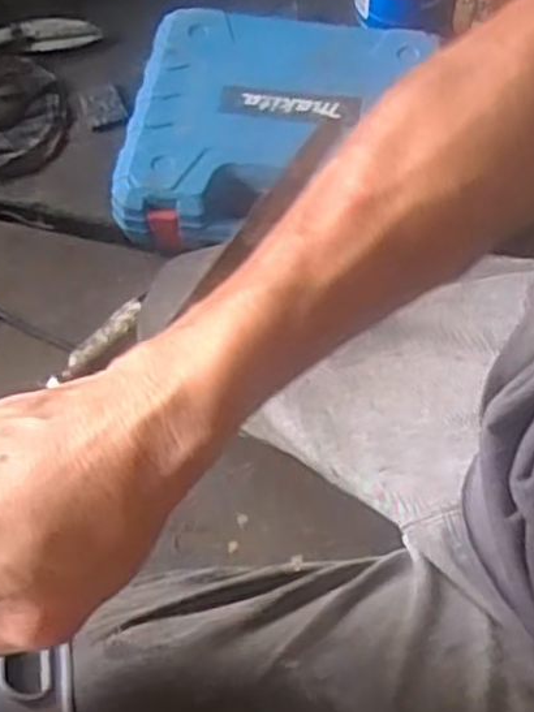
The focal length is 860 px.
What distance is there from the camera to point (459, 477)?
0.433 metres

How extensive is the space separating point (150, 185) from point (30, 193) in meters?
0.155

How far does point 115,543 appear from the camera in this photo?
0.270 meters

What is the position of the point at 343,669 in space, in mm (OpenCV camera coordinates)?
(31, 126, 350)

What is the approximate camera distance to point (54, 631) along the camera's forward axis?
0.889ft

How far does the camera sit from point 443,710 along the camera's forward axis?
1.125 feet

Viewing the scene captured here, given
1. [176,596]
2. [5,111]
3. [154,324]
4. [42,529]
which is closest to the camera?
[42,529]

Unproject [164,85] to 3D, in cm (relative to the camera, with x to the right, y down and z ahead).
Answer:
(-9.1, -24.0, 75.1)

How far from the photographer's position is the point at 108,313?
0.749 metres

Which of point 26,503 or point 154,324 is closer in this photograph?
point 26,503

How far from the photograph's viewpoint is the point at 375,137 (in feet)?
1.016

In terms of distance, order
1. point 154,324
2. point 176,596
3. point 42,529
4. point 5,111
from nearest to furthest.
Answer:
1. point 42,529
2. point 176,596
3. point 154,324
4. point 5,111

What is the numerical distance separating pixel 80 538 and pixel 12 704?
0.316 feet

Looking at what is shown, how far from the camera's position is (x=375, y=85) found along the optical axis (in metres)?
0.746

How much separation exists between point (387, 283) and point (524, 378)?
0.503 ft

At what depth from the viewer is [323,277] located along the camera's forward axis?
11.34 inches

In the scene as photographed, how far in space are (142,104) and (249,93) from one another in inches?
3.72

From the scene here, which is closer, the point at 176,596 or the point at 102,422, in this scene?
the point at 102,422

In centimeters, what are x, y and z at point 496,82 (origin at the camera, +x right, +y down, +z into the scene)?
(8.3, -9.9, 30.3)

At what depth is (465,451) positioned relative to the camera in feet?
1.487

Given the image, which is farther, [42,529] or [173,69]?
[173,69]

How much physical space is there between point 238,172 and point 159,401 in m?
0.482

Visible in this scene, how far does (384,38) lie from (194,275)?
0.300 meters
